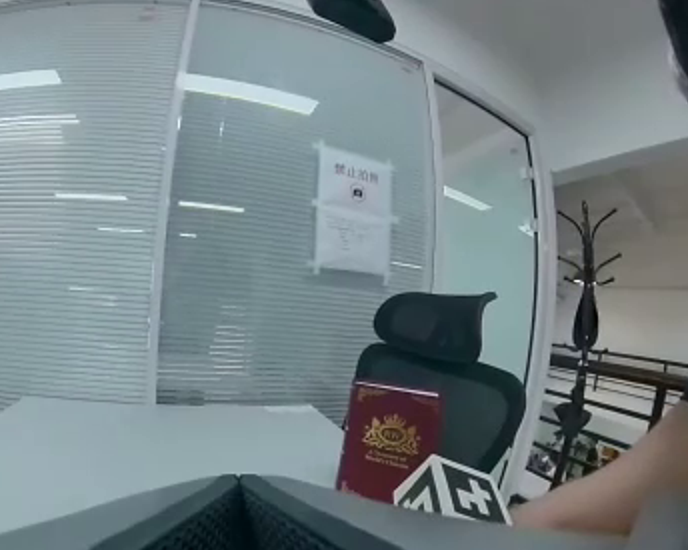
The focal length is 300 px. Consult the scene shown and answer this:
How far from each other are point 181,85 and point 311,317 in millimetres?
966

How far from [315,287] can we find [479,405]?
0.667 metres

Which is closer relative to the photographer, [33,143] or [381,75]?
[33,143]

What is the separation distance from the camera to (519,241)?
1829 mm

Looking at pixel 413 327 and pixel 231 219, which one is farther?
pixel 231 219

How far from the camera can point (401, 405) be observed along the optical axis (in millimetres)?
492

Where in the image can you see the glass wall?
(65, 215)

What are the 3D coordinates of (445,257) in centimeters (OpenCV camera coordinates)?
(45.1, -8.4, 141.2)

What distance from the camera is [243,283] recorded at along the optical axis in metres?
0.963

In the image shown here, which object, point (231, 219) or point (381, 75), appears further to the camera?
point (381, 75)

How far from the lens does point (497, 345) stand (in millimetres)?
1689

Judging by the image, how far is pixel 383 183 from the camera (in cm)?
127.0

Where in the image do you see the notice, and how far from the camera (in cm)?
(351,211), 118.1 cm

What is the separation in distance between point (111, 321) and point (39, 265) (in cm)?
31.3

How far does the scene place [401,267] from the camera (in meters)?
1.287

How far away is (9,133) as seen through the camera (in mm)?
599

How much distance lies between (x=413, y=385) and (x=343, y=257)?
22.03 inches

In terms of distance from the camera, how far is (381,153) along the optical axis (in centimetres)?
129.2

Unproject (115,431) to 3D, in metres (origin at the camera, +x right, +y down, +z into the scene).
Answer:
(-0.562, 0.393, 0.544)
